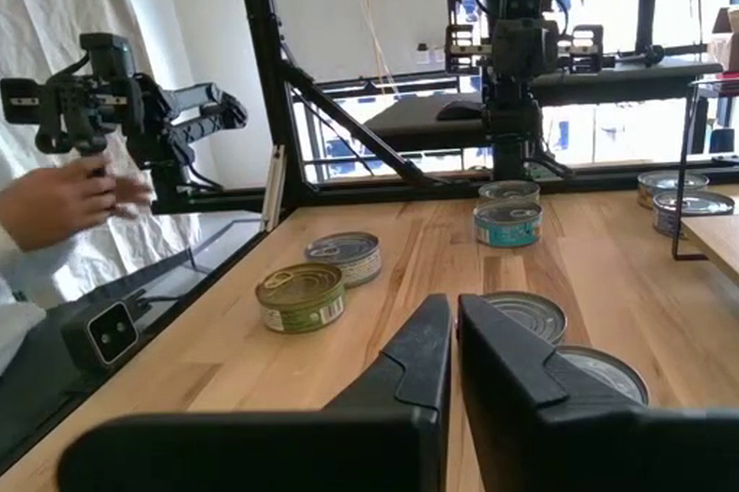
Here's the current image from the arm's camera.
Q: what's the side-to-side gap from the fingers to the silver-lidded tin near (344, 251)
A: Close to 91mm to the left.
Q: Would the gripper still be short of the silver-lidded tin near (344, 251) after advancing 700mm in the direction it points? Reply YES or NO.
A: NO.
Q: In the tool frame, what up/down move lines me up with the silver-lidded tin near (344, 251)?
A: You'd move 148mm down.
